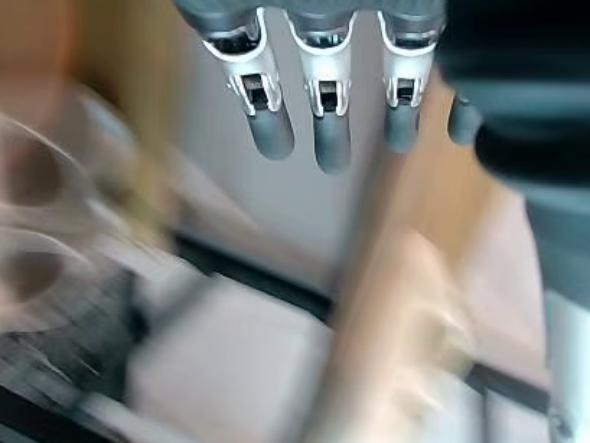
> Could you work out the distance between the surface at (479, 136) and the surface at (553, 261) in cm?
2.3
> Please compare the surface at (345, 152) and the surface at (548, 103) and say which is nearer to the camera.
surface at (548, 103)
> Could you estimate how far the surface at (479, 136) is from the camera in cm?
6.3
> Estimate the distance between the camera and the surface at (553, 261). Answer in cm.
6.2
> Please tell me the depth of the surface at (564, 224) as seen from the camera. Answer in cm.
5.6
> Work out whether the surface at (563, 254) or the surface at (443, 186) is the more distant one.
surface at (443, 186)
